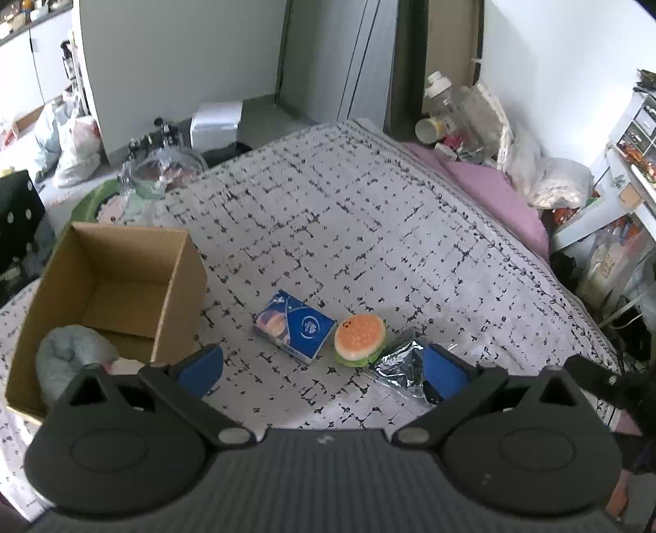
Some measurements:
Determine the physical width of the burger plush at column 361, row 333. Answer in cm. ~4.9 cm
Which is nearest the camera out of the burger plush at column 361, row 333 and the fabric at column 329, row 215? the burger plush
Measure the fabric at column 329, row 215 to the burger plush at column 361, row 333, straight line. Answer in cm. ~18.1 cm
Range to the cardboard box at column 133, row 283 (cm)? ~30.5 cm
